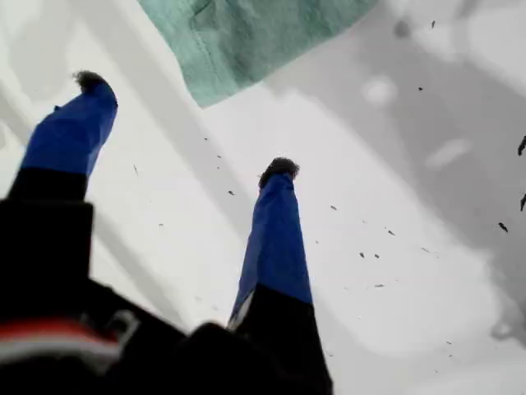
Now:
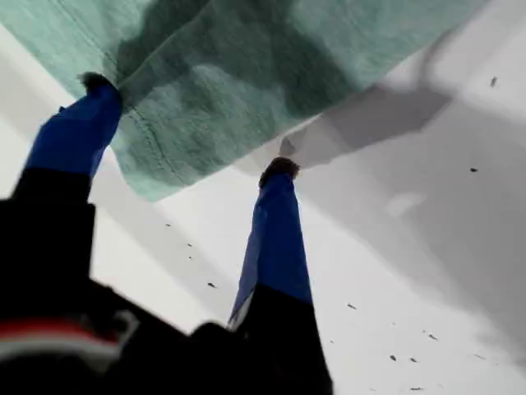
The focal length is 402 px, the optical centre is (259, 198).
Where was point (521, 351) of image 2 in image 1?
[485, 257]
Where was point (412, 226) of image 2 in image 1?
[409, 137]
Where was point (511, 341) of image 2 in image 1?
[478, 248]
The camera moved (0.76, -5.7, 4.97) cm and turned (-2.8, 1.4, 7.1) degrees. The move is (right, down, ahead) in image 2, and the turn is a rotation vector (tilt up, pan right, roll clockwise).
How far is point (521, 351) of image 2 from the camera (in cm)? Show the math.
Same point in image 1: (485, 257)
Lens distortion: small
Corrected for the turn = (485, 257) rotated by (2.8, -1.4, -7.1) degrees = (476, 209)
Disparity in y = 209 - 351 = -142 px
Pixels from centre = 209 - 198 = 11 px
Depth = (focal length * move down - pixels from centre * move ahead) / disparity = (402 * (-5.7) - 11 * 4.97) / (-142) = (-2291.4 - 54.67) / (-142) = -2346.07 / (-142) = 16.5 cm
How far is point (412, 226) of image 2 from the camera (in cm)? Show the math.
Same point in image 1: (409, 137)
Lens distortion: small
Corrected for the turn = (409, 137) rotated by (2.8, -1.4, -7.1) degrees = (389, 100)
Disparity in y = 100 - 226 = -126 px
Pixels from centre = 100 - 198 = -98 px
Depth = (focal length * move down - pixels from centre * move ahead) / disparity = (402 * (-5.7) - (-98) * 4.97) / (-126) = (-2291.4 - (-487.06)) / (-126) = -1804.34 / (-126) = 14.3 cm
